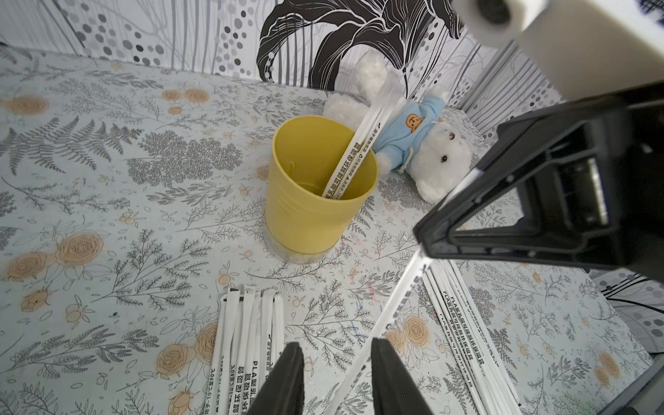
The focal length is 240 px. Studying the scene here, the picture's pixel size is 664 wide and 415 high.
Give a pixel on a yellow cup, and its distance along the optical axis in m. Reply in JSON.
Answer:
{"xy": [314, 202], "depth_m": 0.226}

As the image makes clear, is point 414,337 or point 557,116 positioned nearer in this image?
point 557,116

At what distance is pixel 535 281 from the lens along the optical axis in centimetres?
48.1

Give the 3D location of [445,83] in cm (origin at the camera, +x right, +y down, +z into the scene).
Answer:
(34.6, -35.6, 75.4)

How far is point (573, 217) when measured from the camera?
10.7cm

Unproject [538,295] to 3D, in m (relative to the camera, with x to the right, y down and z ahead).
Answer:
(0.396, 0.158, 0.464)

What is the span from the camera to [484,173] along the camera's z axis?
11.8 cm

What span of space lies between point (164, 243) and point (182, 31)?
39.4cm

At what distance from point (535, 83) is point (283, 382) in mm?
901

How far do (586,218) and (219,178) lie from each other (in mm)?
401

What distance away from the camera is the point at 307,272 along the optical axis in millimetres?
347

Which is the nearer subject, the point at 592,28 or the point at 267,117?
the point at 592,28

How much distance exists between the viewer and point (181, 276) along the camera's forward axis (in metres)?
0.296

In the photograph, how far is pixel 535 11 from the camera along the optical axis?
10.1 centimetres

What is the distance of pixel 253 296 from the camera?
0.302 metres

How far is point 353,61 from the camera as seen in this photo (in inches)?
24.18

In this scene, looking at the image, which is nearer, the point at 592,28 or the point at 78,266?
the point at 592,28

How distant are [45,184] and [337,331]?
399 mm
